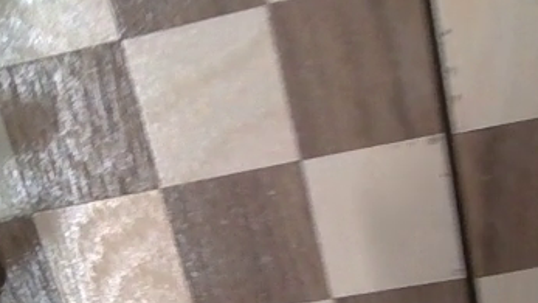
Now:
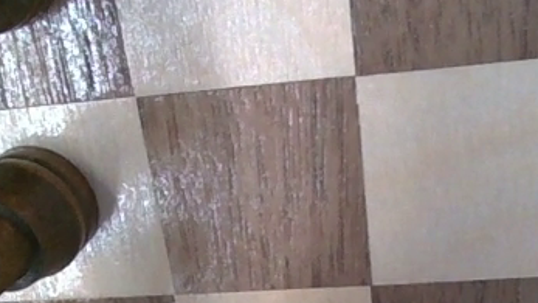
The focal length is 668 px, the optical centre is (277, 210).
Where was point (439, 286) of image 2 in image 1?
[206, 182]
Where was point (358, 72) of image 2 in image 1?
[122, 37]
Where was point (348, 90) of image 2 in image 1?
[118, 50]
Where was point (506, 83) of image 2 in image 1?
[214, 32]
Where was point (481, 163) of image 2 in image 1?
[212, 89]
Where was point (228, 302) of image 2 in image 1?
[69, 214]
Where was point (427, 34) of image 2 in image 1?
[159, 7]
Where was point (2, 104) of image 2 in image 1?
out of view
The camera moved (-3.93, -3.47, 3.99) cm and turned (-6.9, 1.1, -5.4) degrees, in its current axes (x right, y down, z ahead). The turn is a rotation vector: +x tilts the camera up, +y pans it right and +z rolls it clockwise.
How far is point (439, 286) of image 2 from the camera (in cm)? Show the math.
Same point in image 1: (206, 182)
Lens distortion: small
Without the rotation = (206, 182) rotated by (6.9, -1.1, 5.4) degrees = (199, 93)
Disparity in x = 199 - 439 = -240 px
Pixels from centre = 199 - 277 = -78 px
Depth = (focal length * move right - pixels from centre * move ahead) / disparity = (668 * (-3.93) - (-78) * 3.99) / (-240) = (-2625.24 - (-311.22)) / (-240) = -2314.02 / (-240) = 9.6 cm
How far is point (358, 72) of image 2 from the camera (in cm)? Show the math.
Same point in image 1: (122, 37)
Lens distortion: small
Without the rotation = (122, 37) rotated by (6.9, -1.1, 5.4) degrees = (123, -68)
Disparity in x = 123 - 358 = -235 px
Pixels from centre = 123 - 277 = -154 px
Depth = (focal length * move right - pixels from centre * move ahead) / disparity = (668 * (-3.93) - (-154) * 3.99) / (-235) = (-2625.24 - (-614.46)) / (-235) = -2010.78 / (-235) = 8.6 cm
